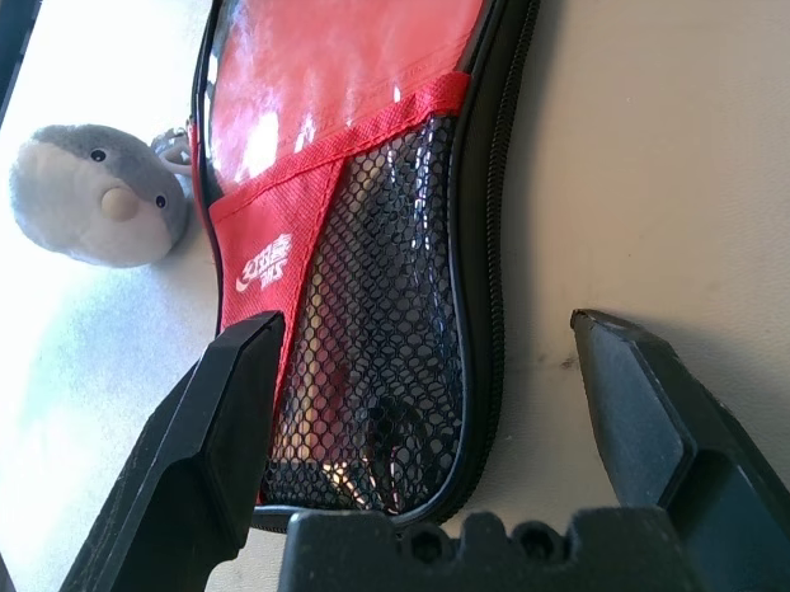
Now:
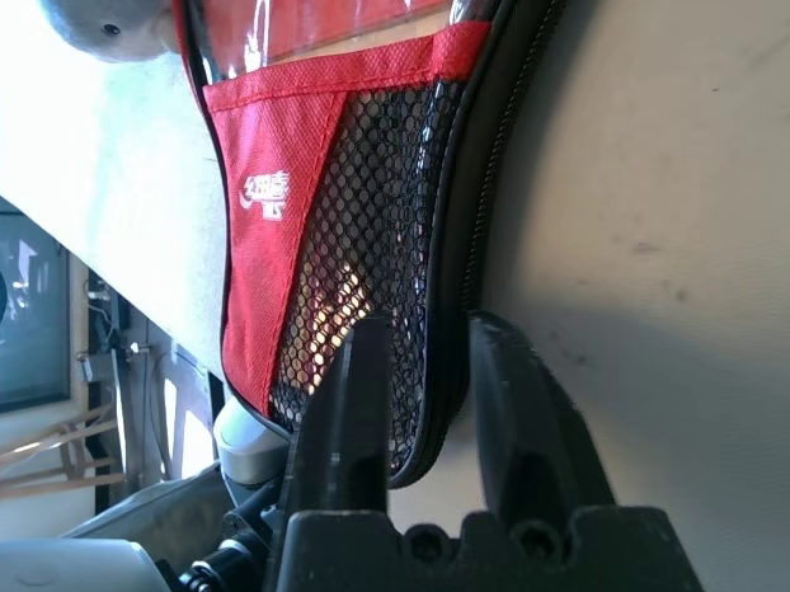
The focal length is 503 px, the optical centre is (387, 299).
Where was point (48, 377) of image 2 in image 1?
out of view
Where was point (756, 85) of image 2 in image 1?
out of view
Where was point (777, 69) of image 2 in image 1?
out of view
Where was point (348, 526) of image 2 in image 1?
on the gripper
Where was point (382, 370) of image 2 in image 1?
on the gripper
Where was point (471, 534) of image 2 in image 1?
on the gripper
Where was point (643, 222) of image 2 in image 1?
out of view
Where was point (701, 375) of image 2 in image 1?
out of view
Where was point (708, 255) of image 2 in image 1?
out of view
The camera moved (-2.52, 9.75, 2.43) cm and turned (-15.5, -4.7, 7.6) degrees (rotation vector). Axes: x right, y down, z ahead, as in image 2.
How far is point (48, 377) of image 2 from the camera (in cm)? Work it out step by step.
Match in image 1: out of view, so can't triangulate
Depth ≈ 166.8 cm
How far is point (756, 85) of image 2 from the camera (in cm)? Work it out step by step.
Match in image 1: out of view, so can't triangulate
Depth ≈ 11.2 cm
